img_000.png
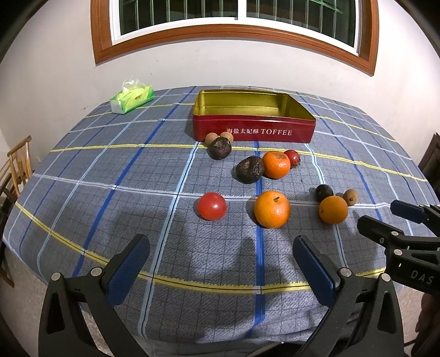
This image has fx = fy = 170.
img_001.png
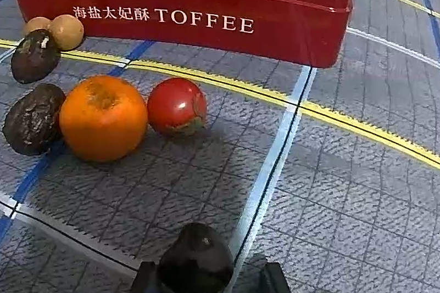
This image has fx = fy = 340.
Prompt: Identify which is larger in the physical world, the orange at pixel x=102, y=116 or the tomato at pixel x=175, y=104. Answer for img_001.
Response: The orange

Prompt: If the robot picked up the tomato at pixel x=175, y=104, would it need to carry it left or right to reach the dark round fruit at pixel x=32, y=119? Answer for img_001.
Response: Left

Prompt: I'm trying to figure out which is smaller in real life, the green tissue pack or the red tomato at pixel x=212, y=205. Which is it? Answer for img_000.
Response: The red tomato

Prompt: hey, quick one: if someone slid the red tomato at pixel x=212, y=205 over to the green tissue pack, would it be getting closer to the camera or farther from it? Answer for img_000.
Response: Farther

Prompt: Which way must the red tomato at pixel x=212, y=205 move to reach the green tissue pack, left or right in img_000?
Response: Left

